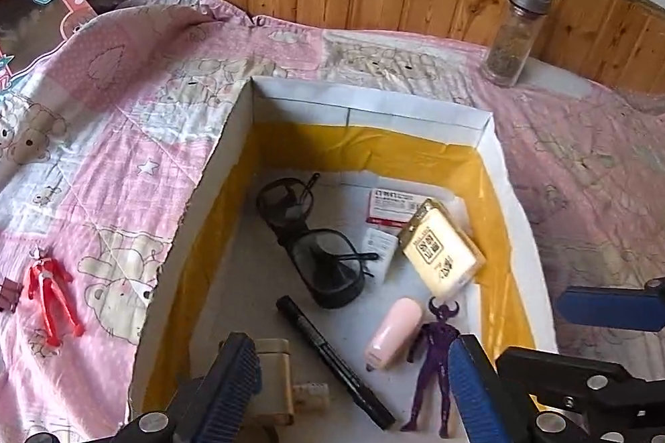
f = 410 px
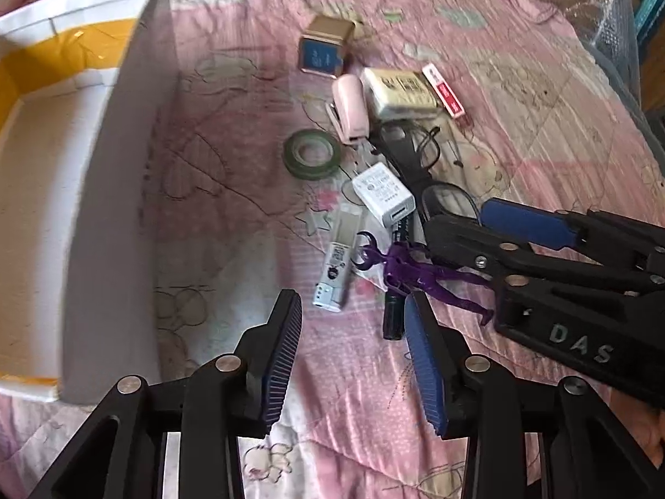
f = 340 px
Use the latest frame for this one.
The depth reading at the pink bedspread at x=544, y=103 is 41.6 cm.
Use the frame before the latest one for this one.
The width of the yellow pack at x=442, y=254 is 7.7 cm.
